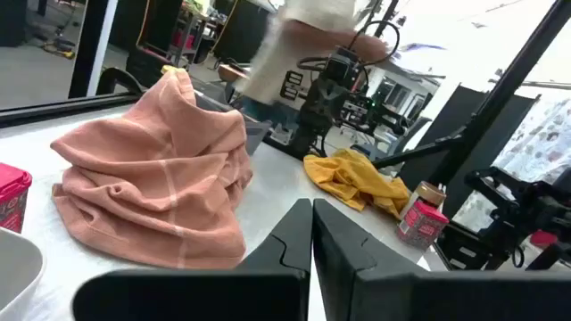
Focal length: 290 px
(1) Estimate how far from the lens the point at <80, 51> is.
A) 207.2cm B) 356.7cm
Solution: A
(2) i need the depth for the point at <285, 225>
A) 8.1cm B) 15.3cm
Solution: A
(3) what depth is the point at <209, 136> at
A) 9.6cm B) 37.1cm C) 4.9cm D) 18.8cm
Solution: B
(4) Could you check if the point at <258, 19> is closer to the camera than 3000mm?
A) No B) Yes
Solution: A
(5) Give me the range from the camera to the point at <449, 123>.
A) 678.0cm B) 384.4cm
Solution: B
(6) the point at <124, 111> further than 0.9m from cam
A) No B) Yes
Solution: A
